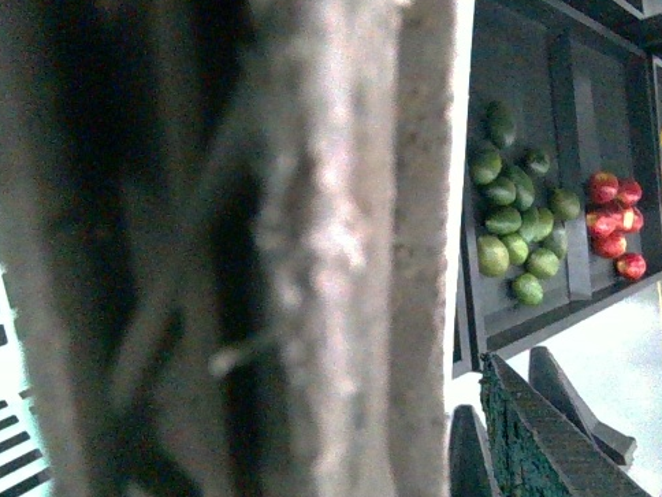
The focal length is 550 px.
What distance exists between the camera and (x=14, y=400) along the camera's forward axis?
271mm

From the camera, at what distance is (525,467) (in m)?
0.077

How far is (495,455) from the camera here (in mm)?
88

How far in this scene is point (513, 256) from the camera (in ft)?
2.853

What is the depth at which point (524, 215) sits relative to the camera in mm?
895

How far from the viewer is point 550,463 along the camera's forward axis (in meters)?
0.070

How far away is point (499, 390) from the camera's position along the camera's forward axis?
0.283ft
